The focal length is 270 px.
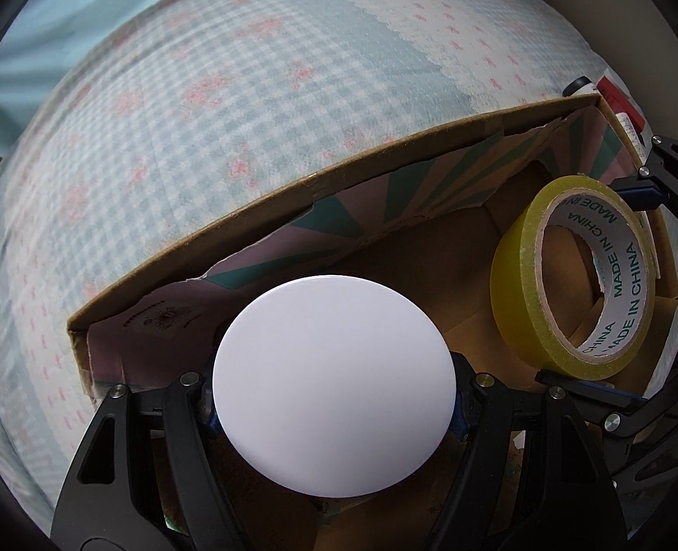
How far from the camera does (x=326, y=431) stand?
0.07 meters

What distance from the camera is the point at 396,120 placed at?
0.17 metres

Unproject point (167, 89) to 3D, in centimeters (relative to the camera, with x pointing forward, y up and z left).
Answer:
(16.9, 17.2, 16.3)

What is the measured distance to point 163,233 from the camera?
0.16m

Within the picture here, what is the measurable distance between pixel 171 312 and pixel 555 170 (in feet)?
0.88

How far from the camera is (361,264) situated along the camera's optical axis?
0.521 feet

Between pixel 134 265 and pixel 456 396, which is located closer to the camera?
pixel 456 396

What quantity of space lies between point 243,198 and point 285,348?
119 millimetres

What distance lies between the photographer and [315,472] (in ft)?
0.21

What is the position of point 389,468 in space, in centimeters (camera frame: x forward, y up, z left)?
(6.6, -5.9, -1.5)

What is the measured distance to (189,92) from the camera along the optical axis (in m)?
0.17

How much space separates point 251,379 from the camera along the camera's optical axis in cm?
7.5

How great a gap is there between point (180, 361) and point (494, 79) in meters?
0.34

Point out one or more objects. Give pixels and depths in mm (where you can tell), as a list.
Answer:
- blue gingham cloth (208,121): 166 mm
- tape (514,274)
- box (296,187)
- white lid (335,374): 75 mm

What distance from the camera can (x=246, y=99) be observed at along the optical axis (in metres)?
0.17

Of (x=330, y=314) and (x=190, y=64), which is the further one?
(x=190, y=64)

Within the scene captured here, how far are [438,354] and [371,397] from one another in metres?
0.03
